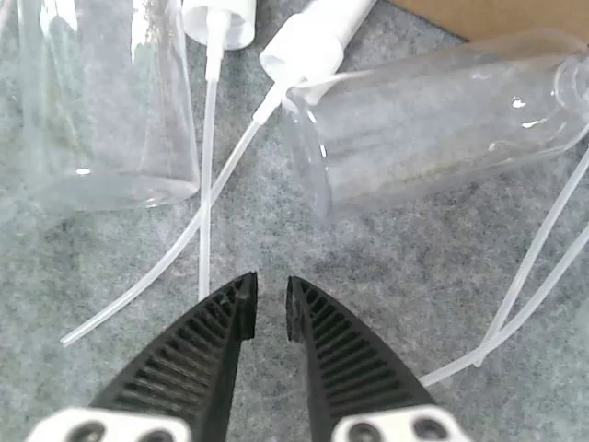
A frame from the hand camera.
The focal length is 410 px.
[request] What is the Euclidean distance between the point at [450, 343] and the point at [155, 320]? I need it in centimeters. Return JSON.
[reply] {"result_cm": 11.5}
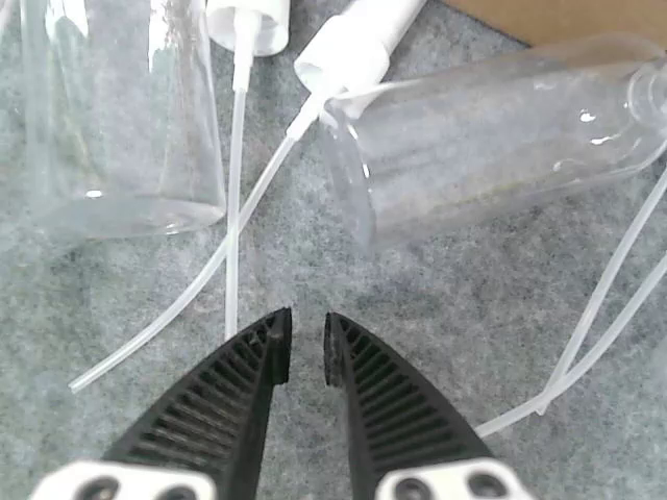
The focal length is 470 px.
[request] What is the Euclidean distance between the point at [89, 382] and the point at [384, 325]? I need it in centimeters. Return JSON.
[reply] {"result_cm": 9.9}
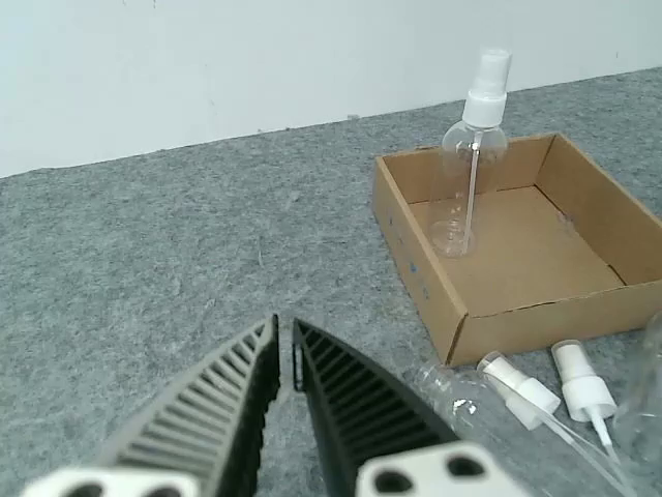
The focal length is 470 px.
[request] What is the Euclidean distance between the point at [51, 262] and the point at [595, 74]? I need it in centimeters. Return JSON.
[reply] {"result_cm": 72.0}
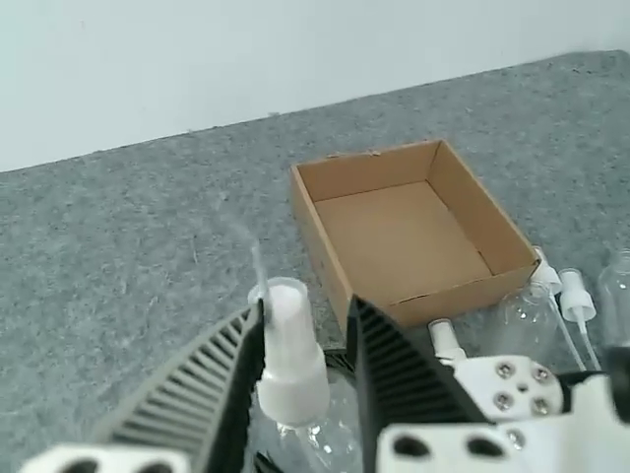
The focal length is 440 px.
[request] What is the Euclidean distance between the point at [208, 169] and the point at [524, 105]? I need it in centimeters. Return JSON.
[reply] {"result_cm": 35.3}
